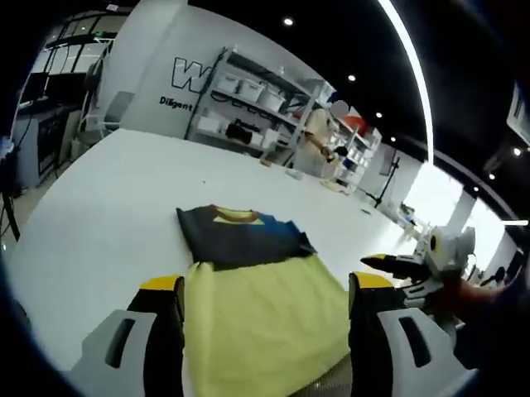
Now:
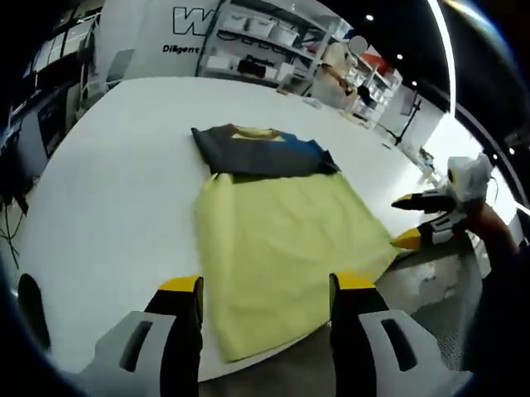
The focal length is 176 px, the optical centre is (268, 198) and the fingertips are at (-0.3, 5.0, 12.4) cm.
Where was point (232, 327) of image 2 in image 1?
[213, 392]
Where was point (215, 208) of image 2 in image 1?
[196, 298]
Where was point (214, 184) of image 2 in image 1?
[196, 273]
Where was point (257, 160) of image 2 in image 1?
[236, 248]
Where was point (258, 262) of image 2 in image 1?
[235, 343]
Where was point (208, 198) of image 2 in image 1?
[190, 288]
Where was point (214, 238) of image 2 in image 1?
[194, 323]
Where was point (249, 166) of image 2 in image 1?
[228, 255]
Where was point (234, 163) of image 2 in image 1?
[215, 252]
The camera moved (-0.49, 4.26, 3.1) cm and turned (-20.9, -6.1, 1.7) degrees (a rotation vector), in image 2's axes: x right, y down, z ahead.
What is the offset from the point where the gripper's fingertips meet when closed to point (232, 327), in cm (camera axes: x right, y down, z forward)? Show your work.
Match in image 1: (213, 392)
Lens distortion: too large to triangulate
Depth by eye ~ 13.0 cm
Right of the camera ~ -3.4 cm
Down from the camera ~ 12.3 cm
From the fingertips = (right, down, depth) - fingertips = (-3.4, 12.3, 13.0) - (-0.3, 5.0, 12.4) = (-3.1, 7.3, 0.6) cm
Between the fingers? no
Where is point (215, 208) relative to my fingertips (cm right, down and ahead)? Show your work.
Match in image 1: (196, 298)
Lens distortion: too large to triangulate
Depth by eye ~ 20.3 cm
Right of the camera ~ -6.3 cm
Down from the camera ~ 1.3 cm
From the fingertips = (right, down, depth) - fingertips = (-6.3, 1.3, 20.3) - (-0.3, 5.0, 12.4) = (-6.0, -3.7, 7.9) cm
Between the fingers? no
